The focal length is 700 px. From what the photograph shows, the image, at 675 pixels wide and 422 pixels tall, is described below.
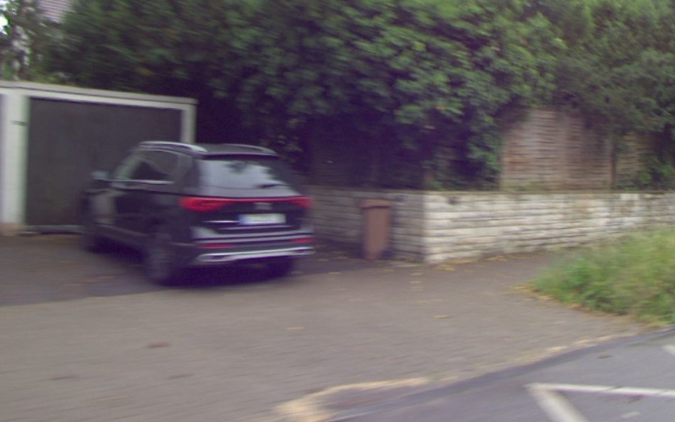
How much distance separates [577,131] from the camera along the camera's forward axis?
44.6 feet

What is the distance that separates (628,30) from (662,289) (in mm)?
8411

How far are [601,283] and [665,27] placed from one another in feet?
35.7

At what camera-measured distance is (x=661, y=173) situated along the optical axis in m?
15.5

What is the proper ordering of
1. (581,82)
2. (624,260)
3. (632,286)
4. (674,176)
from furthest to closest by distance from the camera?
(674,176) > (581,82) > (624,260) > (632,286)

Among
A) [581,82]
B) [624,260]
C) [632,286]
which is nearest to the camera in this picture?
[632,286]

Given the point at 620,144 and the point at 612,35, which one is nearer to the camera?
the point at 620,144

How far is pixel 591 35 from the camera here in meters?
14.9

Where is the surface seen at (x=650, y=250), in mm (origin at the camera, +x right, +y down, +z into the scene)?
(4262, 494, 8851)

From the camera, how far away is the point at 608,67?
14.9 metres

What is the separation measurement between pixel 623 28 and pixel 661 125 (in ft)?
7.78

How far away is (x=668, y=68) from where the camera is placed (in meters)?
15.0

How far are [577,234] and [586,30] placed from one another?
4791 mm

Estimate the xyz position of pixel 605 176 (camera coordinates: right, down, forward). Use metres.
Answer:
(5.86, -0.69, 14.17)

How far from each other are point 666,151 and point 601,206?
317cm

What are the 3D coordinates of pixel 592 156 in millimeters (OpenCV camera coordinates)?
(5556, -1094, 14063)

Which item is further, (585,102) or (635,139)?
(635,139)

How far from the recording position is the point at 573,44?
15174 mm

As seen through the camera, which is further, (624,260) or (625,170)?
(625,170)

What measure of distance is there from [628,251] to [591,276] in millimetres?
614

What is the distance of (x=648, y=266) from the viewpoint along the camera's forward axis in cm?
794

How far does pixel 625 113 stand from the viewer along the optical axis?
1363cm

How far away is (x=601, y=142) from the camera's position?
14.1 m
